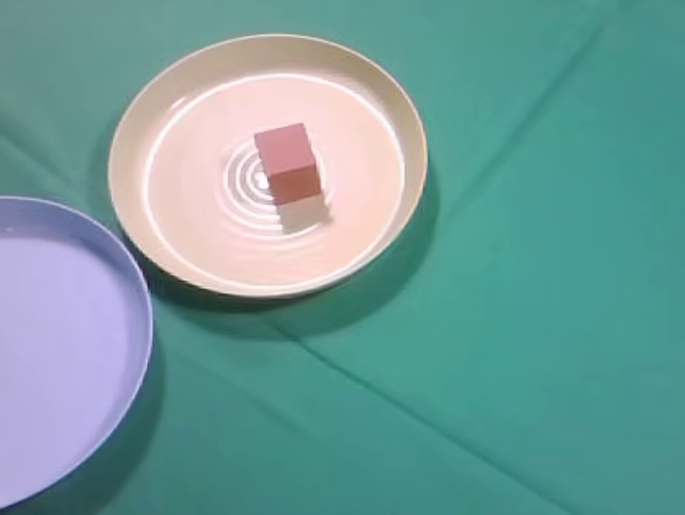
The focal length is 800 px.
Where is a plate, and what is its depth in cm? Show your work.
Location: (174, 225)
Opposite edges: (108, 167), (426, 167)
Size in pixels = 426 - 108 = 318 px
True size: about 19.5 cm
Depth = focal length * true size / size in pixels = 800 * 19.5 / 318 = 49.1 cm
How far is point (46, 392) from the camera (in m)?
0.444
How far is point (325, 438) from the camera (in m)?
0.441
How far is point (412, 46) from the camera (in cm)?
56.1
